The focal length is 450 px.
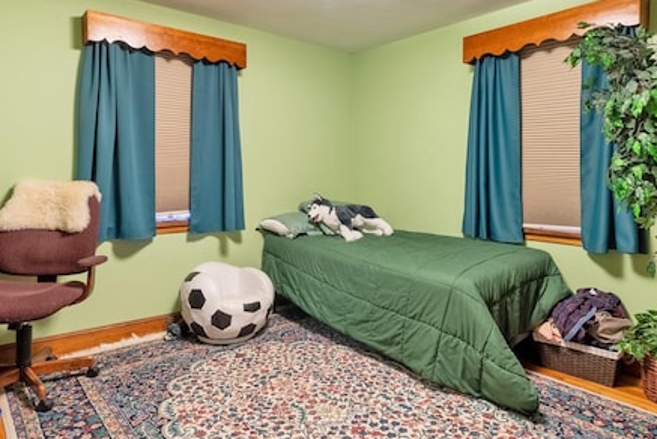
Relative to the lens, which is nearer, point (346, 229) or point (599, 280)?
point (599, 280)

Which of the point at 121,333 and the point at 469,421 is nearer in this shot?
the point at 469,421

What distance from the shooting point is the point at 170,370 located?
2.74 metres

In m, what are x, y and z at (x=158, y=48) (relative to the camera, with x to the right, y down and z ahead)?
(-1.22, -1.24, 3.19)

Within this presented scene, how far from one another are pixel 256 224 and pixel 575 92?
2640mm

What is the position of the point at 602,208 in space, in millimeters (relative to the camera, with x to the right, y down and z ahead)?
(1674, -72, 2725)

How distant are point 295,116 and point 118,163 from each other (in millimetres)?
1647

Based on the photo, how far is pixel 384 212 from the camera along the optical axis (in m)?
4.34

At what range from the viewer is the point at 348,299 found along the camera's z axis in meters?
3.01

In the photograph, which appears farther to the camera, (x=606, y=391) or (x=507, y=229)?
(x=507, y=229)

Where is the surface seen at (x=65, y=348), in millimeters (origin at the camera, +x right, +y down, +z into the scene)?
(-1736, 844, 3019)

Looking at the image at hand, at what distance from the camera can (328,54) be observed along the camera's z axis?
14.3ft

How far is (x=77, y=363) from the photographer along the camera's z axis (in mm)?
2608

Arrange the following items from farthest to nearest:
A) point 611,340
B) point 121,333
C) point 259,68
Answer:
point 259,68 > point 121,333 > point 611,340

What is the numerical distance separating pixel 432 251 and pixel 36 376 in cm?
242

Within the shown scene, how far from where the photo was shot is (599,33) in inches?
91.2

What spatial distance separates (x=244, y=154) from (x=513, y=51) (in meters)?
2.25

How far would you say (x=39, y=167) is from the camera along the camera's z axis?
2918 millimetres

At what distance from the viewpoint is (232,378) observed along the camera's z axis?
2626 millimetres

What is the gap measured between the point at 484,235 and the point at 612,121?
4.31 feet

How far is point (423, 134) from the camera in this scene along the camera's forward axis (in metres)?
3.91

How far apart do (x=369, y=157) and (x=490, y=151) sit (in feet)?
4.55

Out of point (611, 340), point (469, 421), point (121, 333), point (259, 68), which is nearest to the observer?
point (469, 421)
